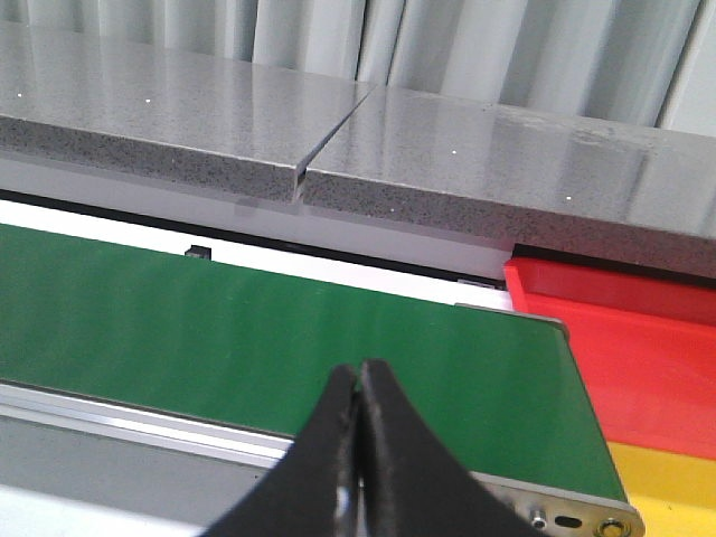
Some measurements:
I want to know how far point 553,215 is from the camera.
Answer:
Roughly 514 millimetres.
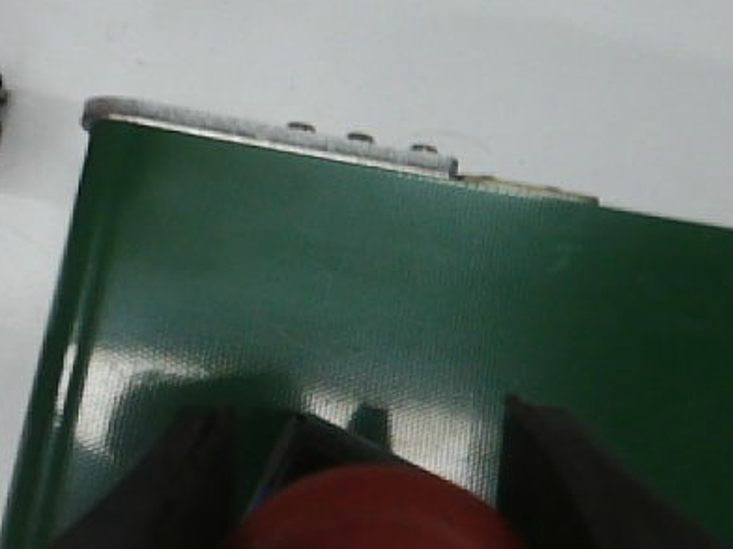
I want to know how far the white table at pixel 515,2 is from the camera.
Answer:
Roughly 286 millimetres.
